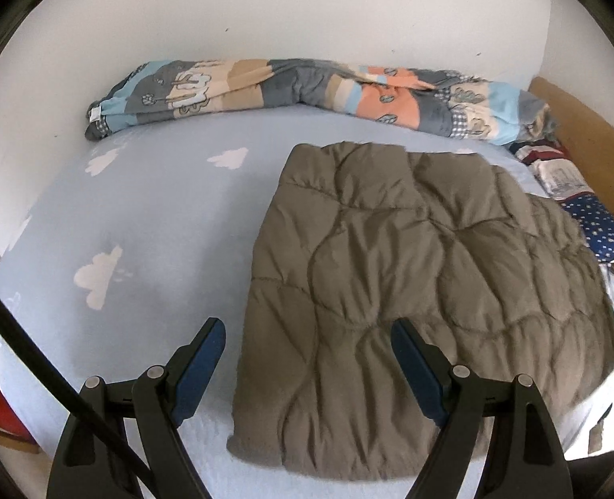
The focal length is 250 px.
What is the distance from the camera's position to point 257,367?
126mm

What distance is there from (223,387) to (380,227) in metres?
0.19

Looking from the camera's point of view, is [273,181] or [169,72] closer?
[273,181]

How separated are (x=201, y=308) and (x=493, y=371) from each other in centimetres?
26.6

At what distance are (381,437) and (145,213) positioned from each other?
40.6cm

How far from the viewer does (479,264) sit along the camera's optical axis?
6.10 inches

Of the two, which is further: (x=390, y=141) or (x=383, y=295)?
(x=390, y=141)

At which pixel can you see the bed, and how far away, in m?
(158, 227), 0.307 m

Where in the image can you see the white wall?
(311,23)

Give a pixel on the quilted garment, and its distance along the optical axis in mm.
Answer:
(411, 299), 148 mm

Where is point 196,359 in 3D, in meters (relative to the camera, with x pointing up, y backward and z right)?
(-0.041, -0.080, -0.042)

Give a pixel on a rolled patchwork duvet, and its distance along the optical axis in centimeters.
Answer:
(311,91), 57.9 centimeters

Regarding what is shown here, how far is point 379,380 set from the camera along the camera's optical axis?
0.12 m

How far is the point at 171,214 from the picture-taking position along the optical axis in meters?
0.33

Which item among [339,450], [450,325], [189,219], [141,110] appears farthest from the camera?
[141,110]

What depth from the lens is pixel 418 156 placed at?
8.72 inches

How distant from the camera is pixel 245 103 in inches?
22.75

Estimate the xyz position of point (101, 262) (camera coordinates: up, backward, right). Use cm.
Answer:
(-1.6, -26.0, -29.4)

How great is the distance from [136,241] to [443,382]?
0.37 m

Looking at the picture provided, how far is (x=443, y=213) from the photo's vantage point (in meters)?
0.20

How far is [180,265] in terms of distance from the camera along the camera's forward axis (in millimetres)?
271
